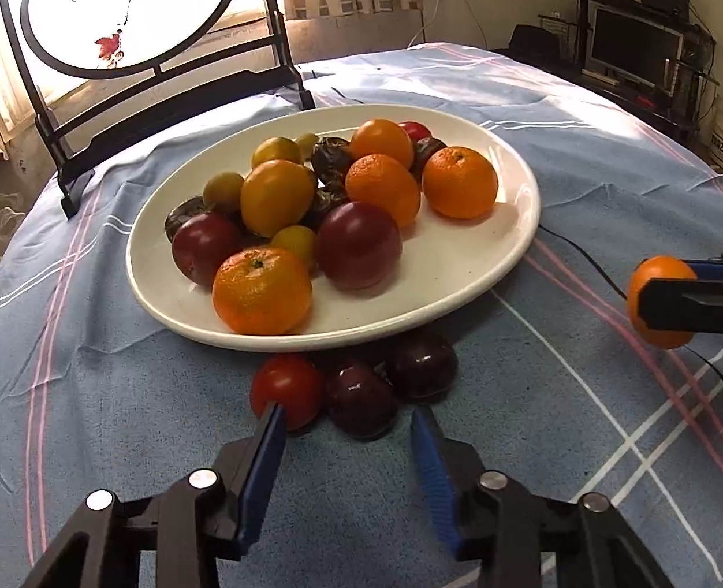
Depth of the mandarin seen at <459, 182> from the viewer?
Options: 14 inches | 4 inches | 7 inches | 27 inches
7 inches

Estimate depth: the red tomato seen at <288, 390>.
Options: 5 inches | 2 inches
5 inches

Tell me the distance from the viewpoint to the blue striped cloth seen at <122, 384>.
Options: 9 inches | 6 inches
6 inches

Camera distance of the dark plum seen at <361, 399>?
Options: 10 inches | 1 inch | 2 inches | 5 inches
5 inches

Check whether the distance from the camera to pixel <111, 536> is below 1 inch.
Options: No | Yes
No

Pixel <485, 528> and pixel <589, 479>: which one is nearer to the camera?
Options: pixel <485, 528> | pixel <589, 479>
pixel <485, 528>

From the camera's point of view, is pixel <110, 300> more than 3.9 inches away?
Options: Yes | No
Yes

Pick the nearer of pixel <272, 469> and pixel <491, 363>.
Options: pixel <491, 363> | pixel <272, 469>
pixel <272, 469>

